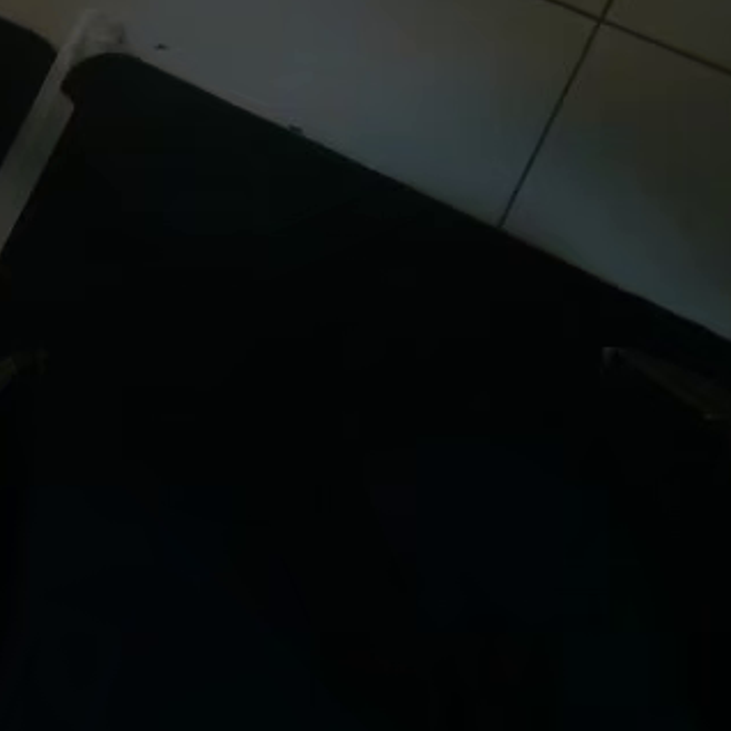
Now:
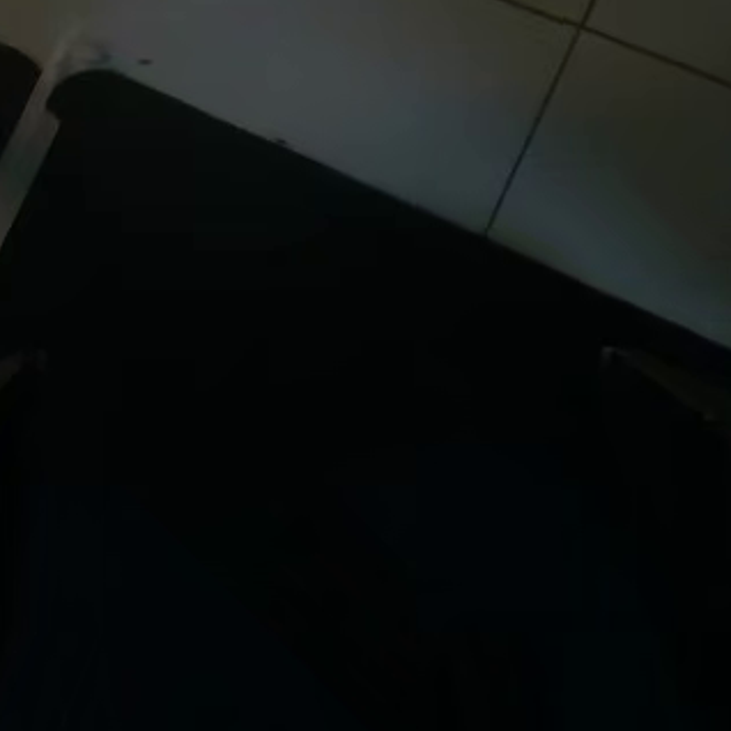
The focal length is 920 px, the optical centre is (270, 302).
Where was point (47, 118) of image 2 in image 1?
[61, 101]
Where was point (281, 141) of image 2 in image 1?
[296, 129]
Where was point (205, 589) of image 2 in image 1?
[212, 576]
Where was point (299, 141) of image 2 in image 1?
[315, 129]
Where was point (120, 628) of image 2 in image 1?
[126, 613]
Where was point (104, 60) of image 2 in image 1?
[121, 44]
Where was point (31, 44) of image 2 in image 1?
[47, 26]
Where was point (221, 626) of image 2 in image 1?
[227, 613]
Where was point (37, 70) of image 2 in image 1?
[53, 52]
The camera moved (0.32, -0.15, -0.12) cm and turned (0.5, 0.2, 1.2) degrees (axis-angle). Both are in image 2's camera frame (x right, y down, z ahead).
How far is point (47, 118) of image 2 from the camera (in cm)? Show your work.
Same point in image 1: (61, 101)
Lens distortion: small
Corrected for the turn = (61, 101) rotated by (-0.5, -0.2, -1.2) degrees = (54, 114)
Shift in x = 54 - 47 = 7 px, too small to triangulate
Depth by eye ≈ 36.8 cm
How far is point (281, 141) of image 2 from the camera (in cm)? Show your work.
Same point in image 1: (296, 129)
Lens distortion: small
Corrected for the turn = (296, 129) rotated by (-0.5, -0.2, -1.2) degrees = (289, 137)
Shift in x = 289 - 281 = 8 px, too small to triangulate
Depth by eye ≈ 36.3 cm
